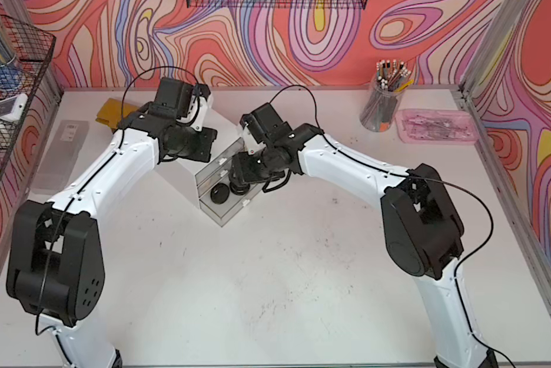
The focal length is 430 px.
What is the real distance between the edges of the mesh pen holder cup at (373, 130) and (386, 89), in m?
0.124
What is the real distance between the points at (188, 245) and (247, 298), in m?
0.170
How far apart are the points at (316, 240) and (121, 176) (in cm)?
52.7
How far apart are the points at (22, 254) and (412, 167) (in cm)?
50.0
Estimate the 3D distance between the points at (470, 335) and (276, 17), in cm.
79.2
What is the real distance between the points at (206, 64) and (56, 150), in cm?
44.9
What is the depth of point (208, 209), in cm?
93.9
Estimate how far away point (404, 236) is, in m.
0.553
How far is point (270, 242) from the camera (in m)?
0.933
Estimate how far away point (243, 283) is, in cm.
88.0
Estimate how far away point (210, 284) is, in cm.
88.1
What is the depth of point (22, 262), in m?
0.481
